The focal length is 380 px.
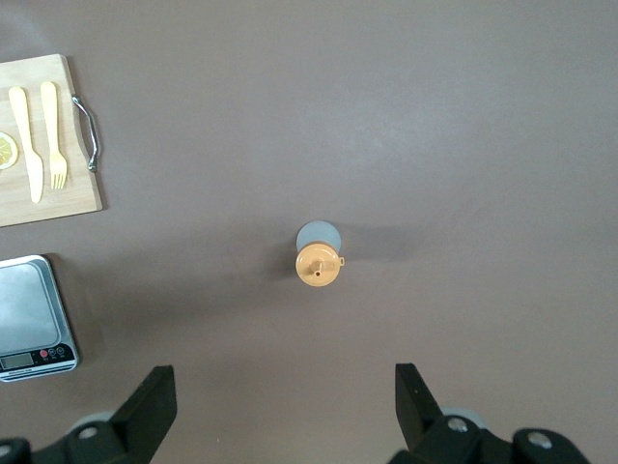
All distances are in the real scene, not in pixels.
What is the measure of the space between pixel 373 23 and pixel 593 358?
2.133 ft

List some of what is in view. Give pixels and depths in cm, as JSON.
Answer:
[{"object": "bottle", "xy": [319, 255], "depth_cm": 44.4}]

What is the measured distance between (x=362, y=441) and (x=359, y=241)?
0.360 m

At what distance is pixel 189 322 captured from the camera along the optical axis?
63.2 cm

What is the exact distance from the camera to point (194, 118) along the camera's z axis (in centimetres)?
58.0

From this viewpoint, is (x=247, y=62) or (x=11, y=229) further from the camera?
(x=11, y=229)

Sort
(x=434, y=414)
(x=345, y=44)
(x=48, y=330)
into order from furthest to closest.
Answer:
1. (x=48, y=330)
2. (x=345, y=44)
3. (x=434, y=414)

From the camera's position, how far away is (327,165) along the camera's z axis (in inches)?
23.05

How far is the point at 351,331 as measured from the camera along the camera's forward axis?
2.055 ft

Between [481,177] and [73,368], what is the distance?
0.757 m

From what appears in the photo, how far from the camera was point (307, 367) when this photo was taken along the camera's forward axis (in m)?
0.639

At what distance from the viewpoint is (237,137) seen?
583 mm

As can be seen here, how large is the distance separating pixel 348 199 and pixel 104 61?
433mm

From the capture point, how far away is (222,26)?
0.558m

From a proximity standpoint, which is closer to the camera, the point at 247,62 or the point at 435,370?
the point at 247,62

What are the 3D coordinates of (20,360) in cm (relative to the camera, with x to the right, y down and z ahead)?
(-48.9, 21.3, 62.3)

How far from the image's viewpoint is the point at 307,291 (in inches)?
24.32

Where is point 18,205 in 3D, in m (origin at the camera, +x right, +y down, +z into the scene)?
(-0.468, -0.045, 0.592)
